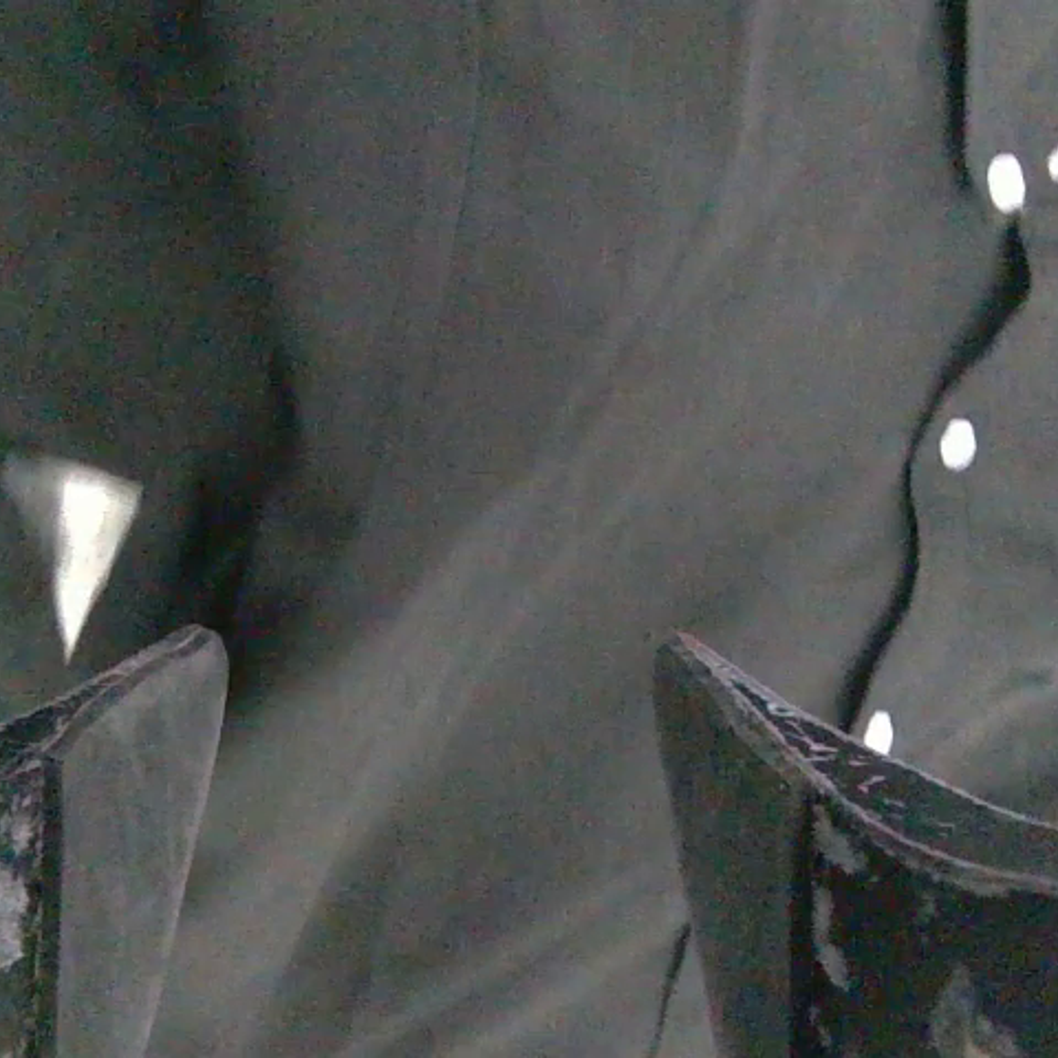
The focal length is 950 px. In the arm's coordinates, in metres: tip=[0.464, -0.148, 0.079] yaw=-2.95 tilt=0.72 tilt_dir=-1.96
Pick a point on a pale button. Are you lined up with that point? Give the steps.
Pale button: pixel (959, 435)
Going straight down, the gripper lands at: (328, 546)
Error right in the image: about 0.189 m
Error up in the image: about 0.009 m
Image right, in the arm's axes = (cos(yaw), sin(yaw)) = (cos(-2.95), sin(-2.95)) = (-0.982, -0.190)
Image up, in the arm's axes = (-sin(yaw), cos(yaw)) = (0.190, -0.982)
Move = error right * image right + error up * image up = 0.189 * (-0.982, -0.190) + 0.009 * (0.190, -0.982) = (-0.184, -0.045) m
Goal = tip + move = (0.464, -0.148) + (-0.184, -0.045) = (0.280, -0.193) m
Length of the move = sqrt((-0.184)^2 + (-0.045)^2) = 0.189 m
Lined up (within 0.02 m)? 0.189 >= 0.02, so no
